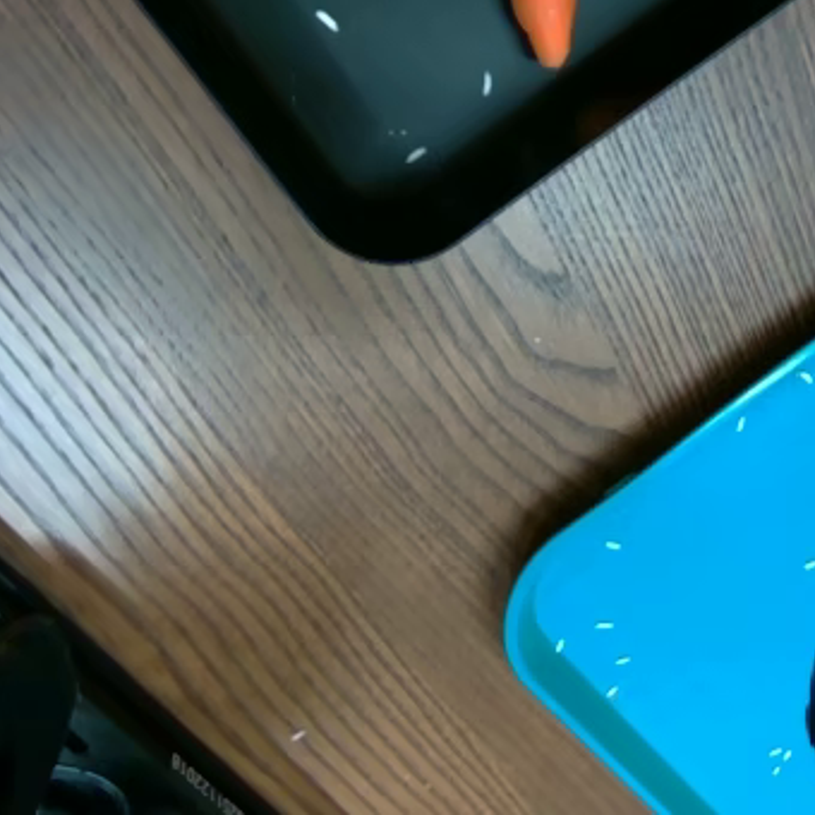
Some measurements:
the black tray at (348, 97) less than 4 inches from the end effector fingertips No
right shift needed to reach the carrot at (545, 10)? Yes
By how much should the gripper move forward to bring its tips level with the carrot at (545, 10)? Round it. ~14 centimetres
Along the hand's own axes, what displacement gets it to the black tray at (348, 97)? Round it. Left 3 centimetres, up 5 centimetres, forward 15 centimetres
